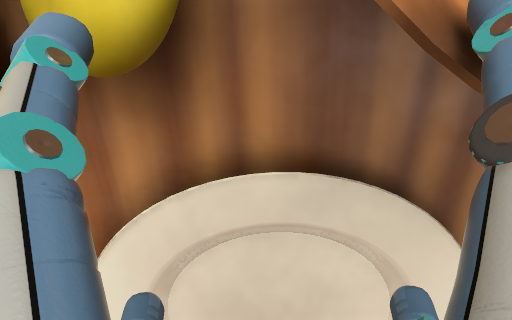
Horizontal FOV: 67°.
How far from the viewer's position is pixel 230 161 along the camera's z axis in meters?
0.216

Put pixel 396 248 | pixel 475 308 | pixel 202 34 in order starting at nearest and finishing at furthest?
pixel 475 308, pixel 202 34, pixel 396 248

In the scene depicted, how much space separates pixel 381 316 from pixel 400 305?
0.151 m

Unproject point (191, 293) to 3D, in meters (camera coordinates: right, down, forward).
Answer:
(-0.044, 0.092, 0.265)

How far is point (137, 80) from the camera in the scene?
0.192m

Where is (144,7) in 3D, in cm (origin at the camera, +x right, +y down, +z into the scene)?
(-3.7, -5.1, 12.8)

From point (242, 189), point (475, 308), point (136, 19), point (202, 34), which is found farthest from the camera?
point (242, 189)

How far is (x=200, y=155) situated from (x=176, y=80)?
0.044m

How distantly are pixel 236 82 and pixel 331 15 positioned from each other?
55 mm

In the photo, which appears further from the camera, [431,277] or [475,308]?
[431,277]

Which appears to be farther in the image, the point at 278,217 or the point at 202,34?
the point at 278,217

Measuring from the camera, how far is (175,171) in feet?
0.721

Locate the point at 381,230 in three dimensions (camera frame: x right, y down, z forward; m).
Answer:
(0.072, 0.040, 0.221)

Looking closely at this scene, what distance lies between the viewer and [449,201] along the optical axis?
0.754 feet

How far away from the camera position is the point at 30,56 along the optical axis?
76 millimetres

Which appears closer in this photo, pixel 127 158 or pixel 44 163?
pixel 44 163

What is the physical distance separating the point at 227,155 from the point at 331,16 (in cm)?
8.9

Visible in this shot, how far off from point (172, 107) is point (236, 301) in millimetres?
147

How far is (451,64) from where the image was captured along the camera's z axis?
93mm

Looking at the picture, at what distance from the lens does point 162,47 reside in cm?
18.4

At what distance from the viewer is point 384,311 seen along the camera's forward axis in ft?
0.895

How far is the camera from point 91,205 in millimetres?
233

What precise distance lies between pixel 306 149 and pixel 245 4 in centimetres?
8.2
